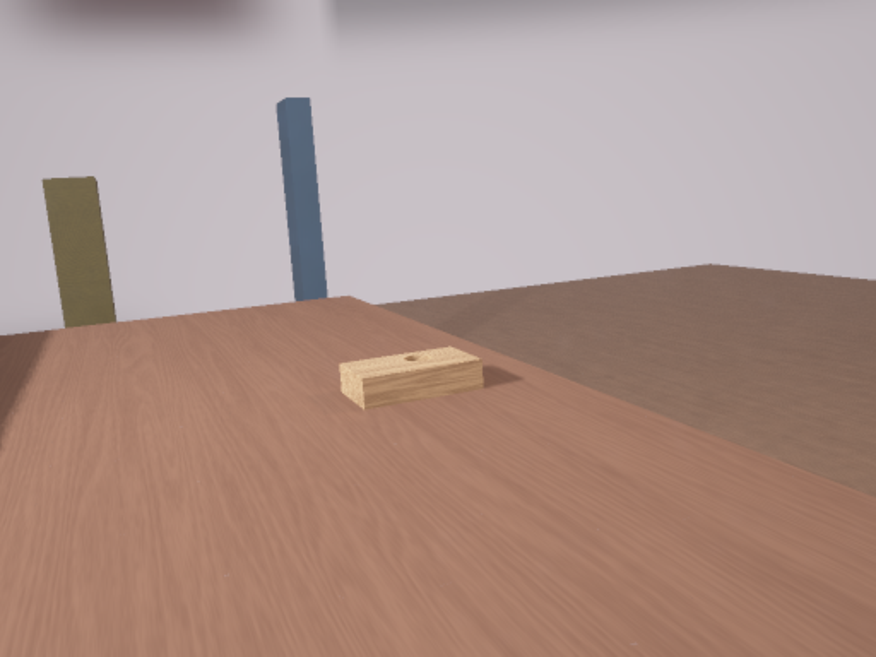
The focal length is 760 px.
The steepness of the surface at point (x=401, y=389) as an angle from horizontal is 90°.
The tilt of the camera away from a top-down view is 79°.
